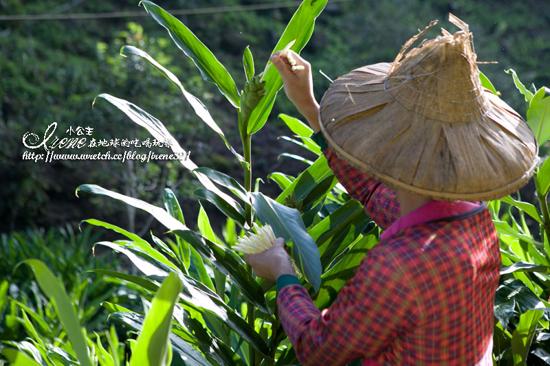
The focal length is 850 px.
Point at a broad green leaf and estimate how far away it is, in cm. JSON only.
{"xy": [203, 304], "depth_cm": 174.1}
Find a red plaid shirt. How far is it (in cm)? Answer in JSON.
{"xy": [405, 290], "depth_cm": 147.0}
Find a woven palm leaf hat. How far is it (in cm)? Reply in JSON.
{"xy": [430, 123], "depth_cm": 153.9}
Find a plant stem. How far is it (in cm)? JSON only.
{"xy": [249, 220], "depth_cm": 190.5}
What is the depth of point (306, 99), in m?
1.83
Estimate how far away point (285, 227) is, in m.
1.60
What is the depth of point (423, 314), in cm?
148.5
